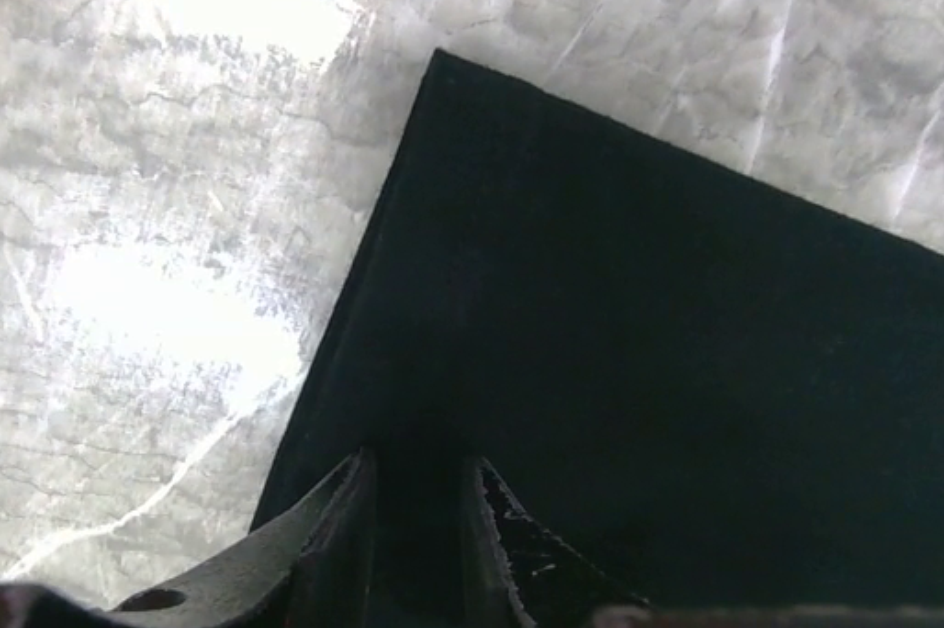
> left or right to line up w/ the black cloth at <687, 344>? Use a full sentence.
For alignment with the black cloth at <687, 344>, the direction of travel is right.
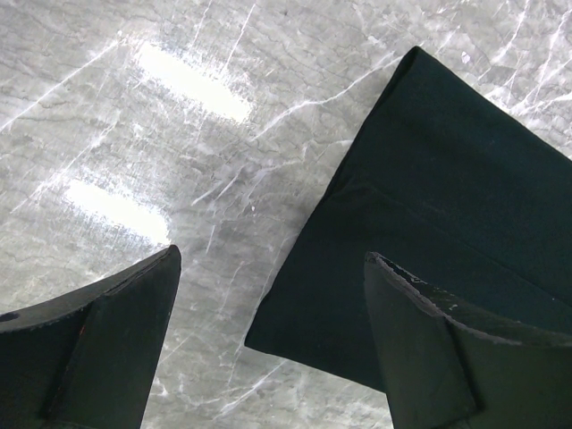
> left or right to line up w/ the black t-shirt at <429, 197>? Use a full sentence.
For alignment with the black t-shirt at <429, 197>, the direction of travel is right.
